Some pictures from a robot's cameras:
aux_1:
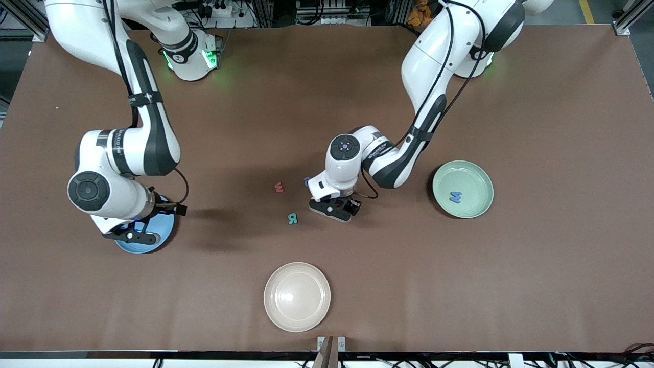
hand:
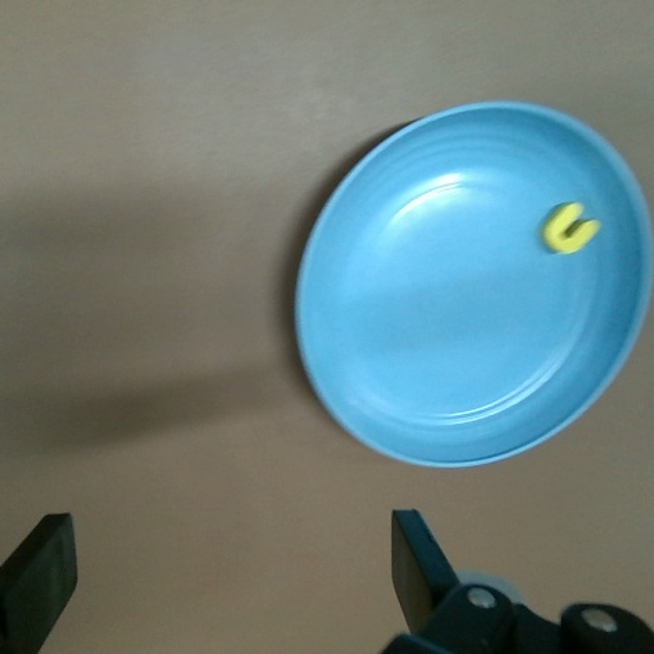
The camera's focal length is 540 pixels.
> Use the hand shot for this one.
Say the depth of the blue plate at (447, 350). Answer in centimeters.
roughly 31.2 cm
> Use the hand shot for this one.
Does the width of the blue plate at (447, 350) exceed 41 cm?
no
